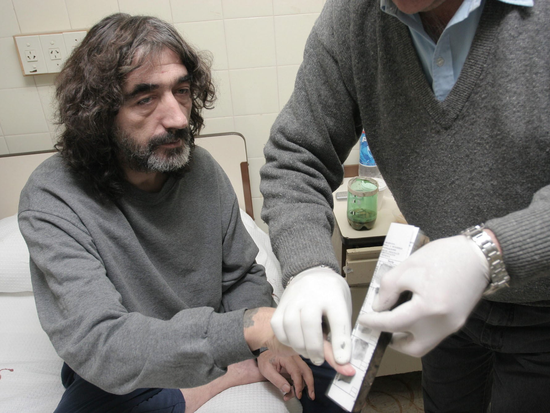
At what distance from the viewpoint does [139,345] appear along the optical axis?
742 millimetres

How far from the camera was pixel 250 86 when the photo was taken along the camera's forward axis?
5.52ft

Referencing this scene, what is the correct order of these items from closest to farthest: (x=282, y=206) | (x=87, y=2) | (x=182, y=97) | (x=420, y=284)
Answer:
(x=420, y=284)
(x=282, y=206)
(x=182, y=97)
(x=87, y=2)

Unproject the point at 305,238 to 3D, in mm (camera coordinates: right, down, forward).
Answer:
(53, 55, 655)

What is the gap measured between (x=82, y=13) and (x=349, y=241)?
138 centimetres

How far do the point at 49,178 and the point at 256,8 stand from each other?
1.08 metres

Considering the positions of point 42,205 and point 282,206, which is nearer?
point 282,206

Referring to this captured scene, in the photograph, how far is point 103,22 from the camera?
3.35ft

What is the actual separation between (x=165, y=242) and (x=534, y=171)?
865 mm

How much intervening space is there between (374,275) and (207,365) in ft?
1.20

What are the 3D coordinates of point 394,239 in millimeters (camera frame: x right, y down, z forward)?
(188, 52, 585)

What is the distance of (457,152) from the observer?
0.61m

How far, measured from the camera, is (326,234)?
26.7 inches

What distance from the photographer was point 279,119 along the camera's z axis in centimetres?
79

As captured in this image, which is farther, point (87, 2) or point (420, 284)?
point (87, 2)

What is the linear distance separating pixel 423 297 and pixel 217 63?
144 cm

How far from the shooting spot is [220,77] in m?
1.65

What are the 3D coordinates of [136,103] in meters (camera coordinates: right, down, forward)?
(-0.36, -0.27, 0.99)

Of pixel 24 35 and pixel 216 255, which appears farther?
pixel 24 35

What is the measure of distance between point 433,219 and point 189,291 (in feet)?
2.33

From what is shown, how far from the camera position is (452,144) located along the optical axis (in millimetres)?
614

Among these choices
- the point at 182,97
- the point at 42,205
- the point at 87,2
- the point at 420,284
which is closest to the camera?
the point at 420,284

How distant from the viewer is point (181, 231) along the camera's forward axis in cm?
109
